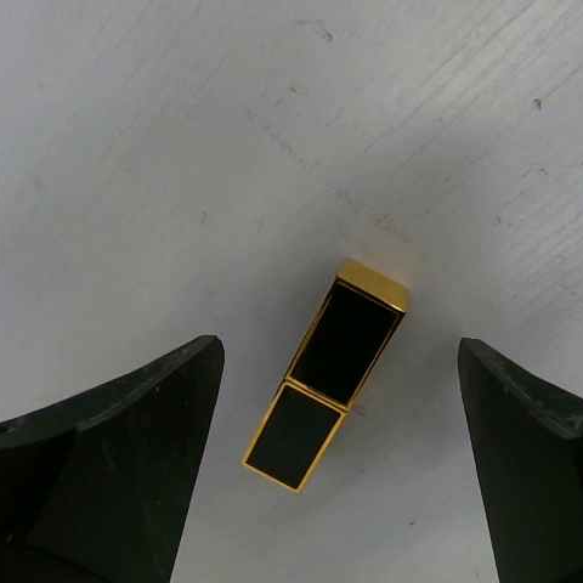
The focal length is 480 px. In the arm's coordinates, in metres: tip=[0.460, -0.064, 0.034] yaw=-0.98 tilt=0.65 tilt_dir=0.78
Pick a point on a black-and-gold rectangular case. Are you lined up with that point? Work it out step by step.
Black-and-gold rectangular case: at (328, 377)
Where the gripper would land, going straight down: (338, 349)
Offset right in the picture ≈ -0.001 m
Offset up in the picture ≈ -0.005 m
Picture right, in the arm's axes = (cos(yaw), sin(yaw)) = (cos(-0.98), sin(-0.98)) = (0.557, -0.830)
Picture up, in the arm's axes = (-sin(yaw), cos(yaw)) = (0.830, 0.557)
Move = offset right · picture right + offset up · picture up = -0.001 · (0.557, -0.830) + (-0.005) · (0.830, 0.557) = (-0.005, -0.002) m
Goal = tip + move = (0.460, -0.064) + (-0.005, -0.002) = (0.455, -0.066) m
Distance to move = √((-0.005)² + (-0.002)²) = 0.005 m
Lined up (within 0.02 m)? 0.005 < 0.02, so yes
